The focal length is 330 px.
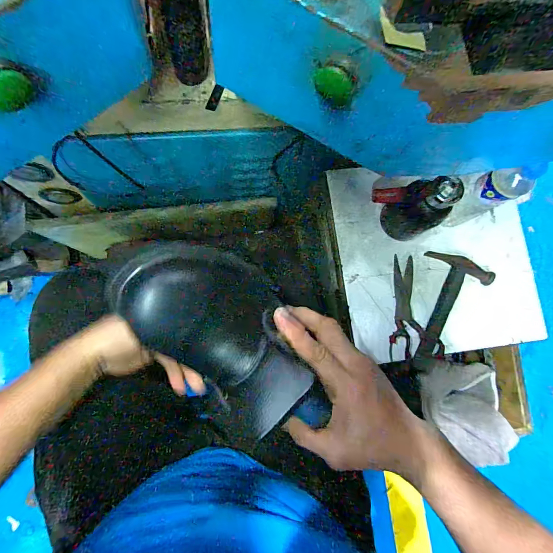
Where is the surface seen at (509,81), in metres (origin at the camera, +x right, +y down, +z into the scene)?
(0.168, -0.140, 0.258)

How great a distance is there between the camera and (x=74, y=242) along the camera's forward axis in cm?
79.0

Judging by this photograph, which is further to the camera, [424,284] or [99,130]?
[424,284]

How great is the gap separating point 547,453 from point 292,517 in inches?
48.39

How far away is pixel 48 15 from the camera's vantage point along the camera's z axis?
24.3 centimetres

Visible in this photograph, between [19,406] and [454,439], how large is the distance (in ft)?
2.390

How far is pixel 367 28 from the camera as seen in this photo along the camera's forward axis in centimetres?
24.9

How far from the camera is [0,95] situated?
0.823 feet

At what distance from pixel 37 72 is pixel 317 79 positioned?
23.1cm

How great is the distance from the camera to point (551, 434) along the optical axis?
1.192 m

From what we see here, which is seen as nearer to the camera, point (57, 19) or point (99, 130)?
point (57, 19)

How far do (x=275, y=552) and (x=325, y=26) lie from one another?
0.426 m

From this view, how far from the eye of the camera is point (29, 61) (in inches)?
10.01

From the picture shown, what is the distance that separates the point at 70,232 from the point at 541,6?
2.854 feet

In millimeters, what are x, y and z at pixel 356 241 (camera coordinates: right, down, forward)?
(156, -67, 674)

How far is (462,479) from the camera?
0.313 metres

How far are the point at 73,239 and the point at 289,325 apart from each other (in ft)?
2.365

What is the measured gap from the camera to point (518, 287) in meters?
0.709

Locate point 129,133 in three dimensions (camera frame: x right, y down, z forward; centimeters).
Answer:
(-24.9, -23.9, 54.9)

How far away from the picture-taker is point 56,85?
0.938 feet

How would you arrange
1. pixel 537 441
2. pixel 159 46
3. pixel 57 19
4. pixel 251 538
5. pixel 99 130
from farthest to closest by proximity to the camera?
pixel 537 441, pixel 99 130, pixel 159 46, pixel 251 538, pixel 57 19

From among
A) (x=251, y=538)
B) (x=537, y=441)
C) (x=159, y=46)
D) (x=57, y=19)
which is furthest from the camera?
(x=537, y=441)

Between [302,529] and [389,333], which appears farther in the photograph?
[389,333]
